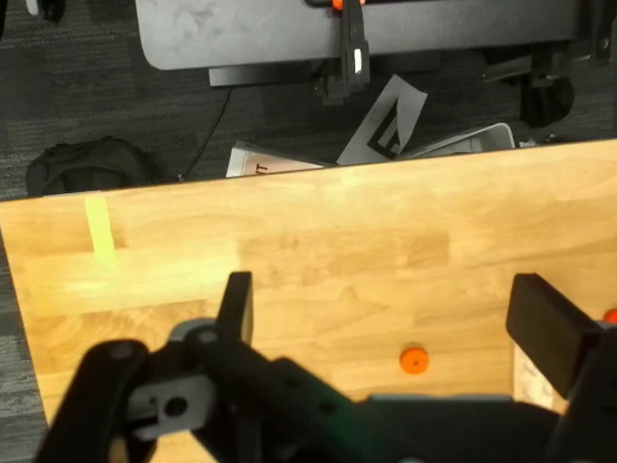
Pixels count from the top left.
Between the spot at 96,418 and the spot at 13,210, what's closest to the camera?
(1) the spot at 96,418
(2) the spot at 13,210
(1) the spot at 96,418
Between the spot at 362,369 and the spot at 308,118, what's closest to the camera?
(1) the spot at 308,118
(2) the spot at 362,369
(2) the spot at 362,369
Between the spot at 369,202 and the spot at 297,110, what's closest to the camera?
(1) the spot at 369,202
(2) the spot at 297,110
(1) the spot at 369,202
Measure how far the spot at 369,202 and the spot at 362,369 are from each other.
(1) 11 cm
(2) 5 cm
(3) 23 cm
(3) 23 cm
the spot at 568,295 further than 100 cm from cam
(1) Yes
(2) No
(2) No
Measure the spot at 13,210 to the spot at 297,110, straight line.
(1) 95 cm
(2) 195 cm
(1) 95 cm
